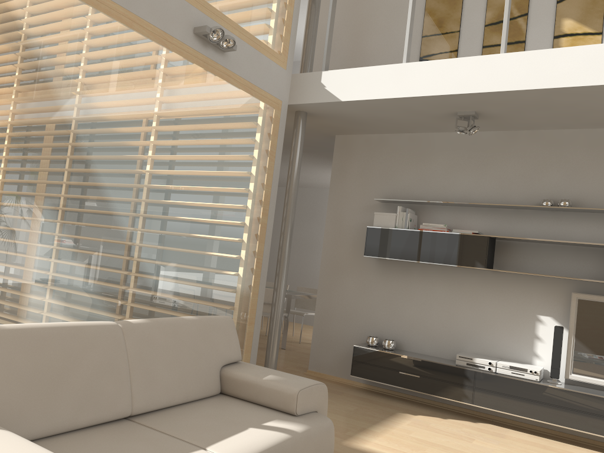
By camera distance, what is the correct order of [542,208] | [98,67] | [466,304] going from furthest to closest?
[466,304] → [542,208] → [98,67]

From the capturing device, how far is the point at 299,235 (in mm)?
10521

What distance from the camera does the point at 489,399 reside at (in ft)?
14.9

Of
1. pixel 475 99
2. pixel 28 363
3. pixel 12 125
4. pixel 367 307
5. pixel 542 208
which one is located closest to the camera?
pixel 28 363

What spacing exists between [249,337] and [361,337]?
4.51 feet

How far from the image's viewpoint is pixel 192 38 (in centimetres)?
387

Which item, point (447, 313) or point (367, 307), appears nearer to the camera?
point (447, 313)

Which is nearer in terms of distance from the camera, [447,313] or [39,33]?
[39,33]

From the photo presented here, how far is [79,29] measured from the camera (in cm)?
309

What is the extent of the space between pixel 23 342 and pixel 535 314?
416cm

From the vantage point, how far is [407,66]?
442cm

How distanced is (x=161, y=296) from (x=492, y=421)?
315 centimetres

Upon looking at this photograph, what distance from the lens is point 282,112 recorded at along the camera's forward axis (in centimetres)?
494

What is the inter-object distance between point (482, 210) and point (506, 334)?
46.1 inches

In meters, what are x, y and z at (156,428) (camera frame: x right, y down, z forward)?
(-0.65, 0.90, 2.33)

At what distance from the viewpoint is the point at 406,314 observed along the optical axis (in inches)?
209

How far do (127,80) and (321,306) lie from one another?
3315mm

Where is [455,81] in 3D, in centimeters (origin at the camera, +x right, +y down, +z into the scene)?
(123, -116, 419)

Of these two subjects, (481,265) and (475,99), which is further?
(481,265)

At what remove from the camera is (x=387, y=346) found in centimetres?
517

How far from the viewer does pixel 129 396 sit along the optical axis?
2395mm

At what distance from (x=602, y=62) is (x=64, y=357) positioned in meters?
3.83

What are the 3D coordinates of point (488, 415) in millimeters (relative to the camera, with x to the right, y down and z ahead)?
(1709, 1731, 4789)
